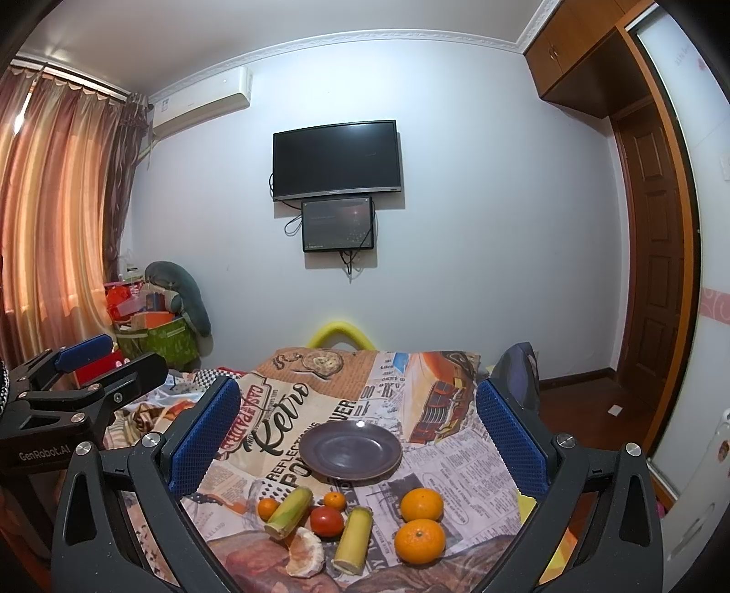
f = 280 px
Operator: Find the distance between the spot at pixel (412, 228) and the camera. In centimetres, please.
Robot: The depth is 151.0 centimetres.
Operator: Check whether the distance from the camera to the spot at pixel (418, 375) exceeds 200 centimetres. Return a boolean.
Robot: false
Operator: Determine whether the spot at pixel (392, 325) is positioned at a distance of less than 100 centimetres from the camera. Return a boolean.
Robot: false
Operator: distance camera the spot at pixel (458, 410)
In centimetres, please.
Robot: Around 59.9 centimetres.
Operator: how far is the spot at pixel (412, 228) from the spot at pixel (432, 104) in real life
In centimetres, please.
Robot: My estimate is 81.9 centimetres.
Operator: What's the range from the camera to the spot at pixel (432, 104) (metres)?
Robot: 1.360 metres, roughly.
